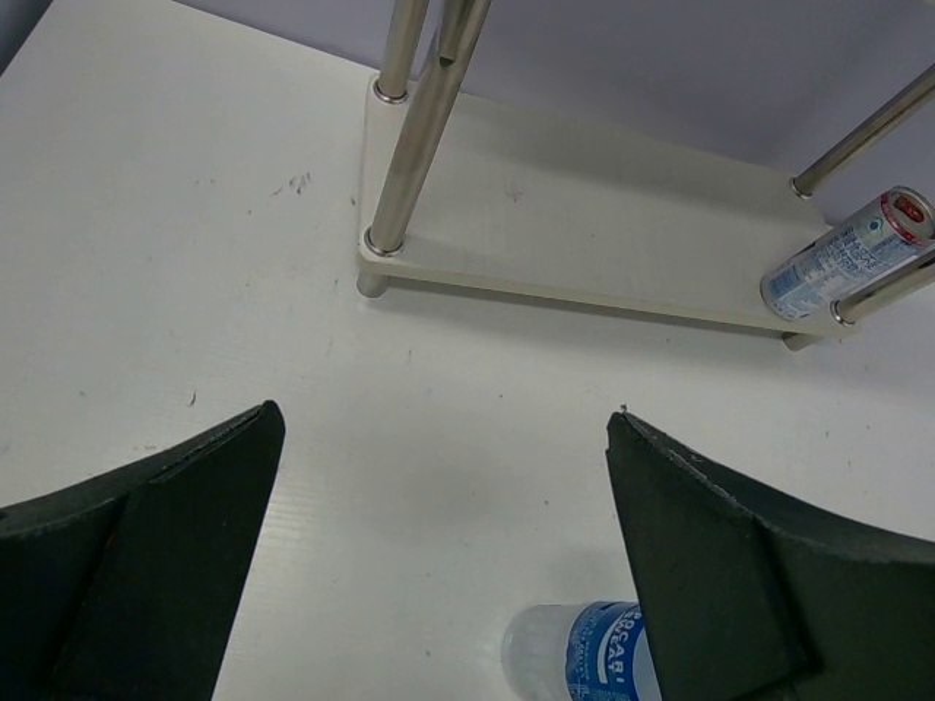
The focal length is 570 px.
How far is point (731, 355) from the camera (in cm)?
58.5
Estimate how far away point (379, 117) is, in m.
0.483
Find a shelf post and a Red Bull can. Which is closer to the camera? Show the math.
Shelf post: pixel (462, 21), depth ≈ 26.4 cm
Red Bull can: pixel (891, 232), depth ≈ 43.3 cm
Comparison: 26.4 < 43.3
Closer: shelf post
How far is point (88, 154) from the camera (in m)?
0.456
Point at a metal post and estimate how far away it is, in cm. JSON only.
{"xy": [887, 117], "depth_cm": 54.2}
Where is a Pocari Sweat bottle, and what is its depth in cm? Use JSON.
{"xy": [579, 653], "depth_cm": 31.3}
